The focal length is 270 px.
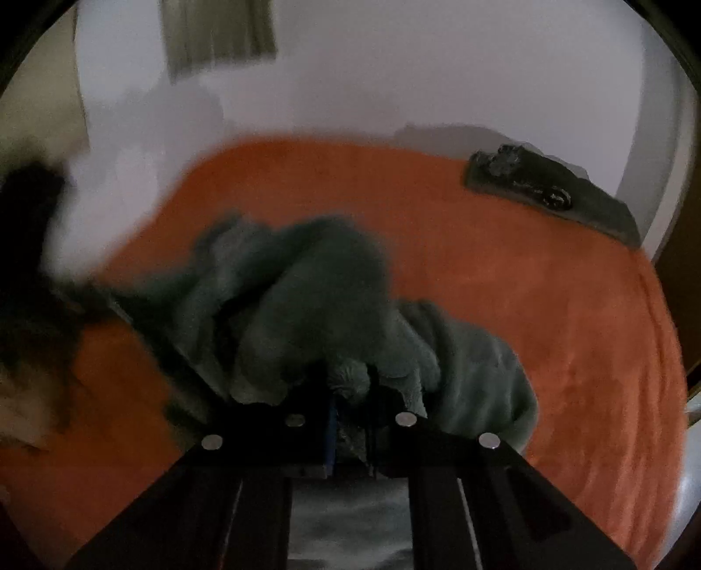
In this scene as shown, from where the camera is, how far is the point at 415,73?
725mm

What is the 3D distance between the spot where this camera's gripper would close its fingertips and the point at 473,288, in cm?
32.0

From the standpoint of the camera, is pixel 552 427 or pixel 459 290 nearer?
pixel 552 427

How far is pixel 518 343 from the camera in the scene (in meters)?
0.314

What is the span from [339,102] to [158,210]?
2.689 ft

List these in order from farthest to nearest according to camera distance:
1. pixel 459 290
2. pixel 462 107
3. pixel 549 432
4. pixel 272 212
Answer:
pixel 462 107 > pixel 272 212 > pixel 459 290 > pixel 549 432

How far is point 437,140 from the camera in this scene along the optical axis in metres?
0.891

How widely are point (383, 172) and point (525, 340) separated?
51.6cm

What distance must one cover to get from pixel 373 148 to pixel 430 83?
1.311ft

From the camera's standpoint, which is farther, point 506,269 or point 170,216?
point 170,216

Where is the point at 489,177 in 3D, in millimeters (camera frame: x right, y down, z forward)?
(347, -300, 556)

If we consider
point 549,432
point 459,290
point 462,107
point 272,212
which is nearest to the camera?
point 549,432

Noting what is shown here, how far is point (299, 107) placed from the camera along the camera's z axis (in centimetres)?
97.6

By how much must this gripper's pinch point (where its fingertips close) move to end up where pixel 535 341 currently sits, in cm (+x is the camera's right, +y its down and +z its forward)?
(25.9, 2.4, 17.9)

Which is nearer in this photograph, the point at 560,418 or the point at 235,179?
the point at 560,418

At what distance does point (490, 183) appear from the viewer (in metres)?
0.550

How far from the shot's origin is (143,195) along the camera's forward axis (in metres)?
0.688

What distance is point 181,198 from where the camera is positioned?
2.303ft

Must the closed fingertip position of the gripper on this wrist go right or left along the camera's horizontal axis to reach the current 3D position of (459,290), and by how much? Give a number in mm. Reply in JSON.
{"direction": "right", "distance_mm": 164}

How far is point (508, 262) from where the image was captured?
1.332ft

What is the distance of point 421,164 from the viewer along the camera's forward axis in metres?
0.652

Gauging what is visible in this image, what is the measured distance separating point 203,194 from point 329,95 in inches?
26.72

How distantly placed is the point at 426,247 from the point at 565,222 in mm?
380

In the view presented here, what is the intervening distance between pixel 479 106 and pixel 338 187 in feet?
2.274

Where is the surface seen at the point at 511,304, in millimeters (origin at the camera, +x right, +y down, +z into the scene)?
(246, 9, 355)

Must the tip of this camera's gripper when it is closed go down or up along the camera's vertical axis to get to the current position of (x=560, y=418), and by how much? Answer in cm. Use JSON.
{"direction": "down", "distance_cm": 11.2}

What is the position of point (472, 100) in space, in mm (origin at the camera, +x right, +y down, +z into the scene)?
(452, -726, 716)
